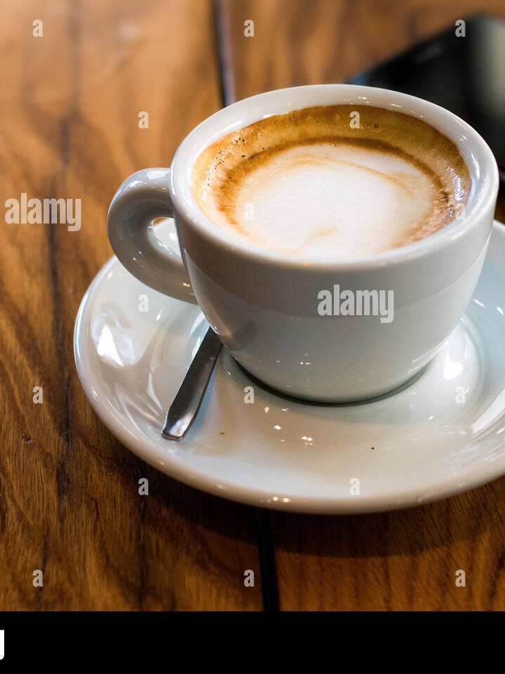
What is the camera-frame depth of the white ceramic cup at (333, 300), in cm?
28.4
